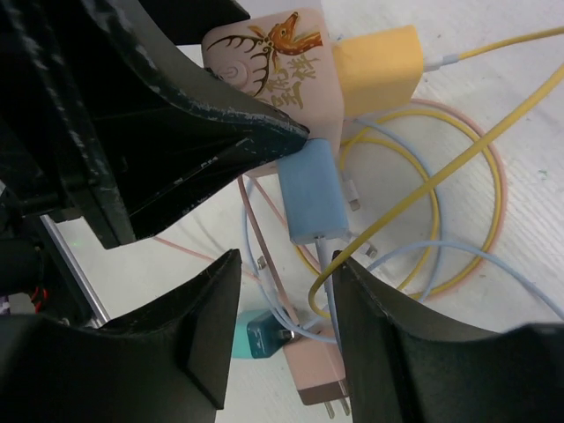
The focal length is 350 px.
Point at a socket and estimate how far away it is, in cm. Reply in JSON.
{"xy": [274, 53], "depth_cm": 14.3}
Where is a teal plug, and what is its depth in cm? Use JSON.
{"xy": [256, 335], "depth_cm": 24.3}
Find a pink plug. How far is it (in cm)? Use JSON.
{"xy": [317, 371], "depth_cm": 23.9}
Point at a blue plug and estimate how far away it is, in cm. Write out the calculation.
Position in the image: (313, 195)
Opposite edges: (303, 148), (320, 238)
Span in pixels = sqrt((320 - 303)^2 + (238 - 148)^2) = 92 px
Physical span ≈ 3.9 cm
Distance = focal length * physical span / span in pixels = 350 * 3.9 / 92 = 14.8 cm
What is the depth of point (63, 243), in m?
0.39
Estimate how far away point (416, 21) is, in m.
0.23
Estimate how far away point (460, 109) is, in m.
0.22
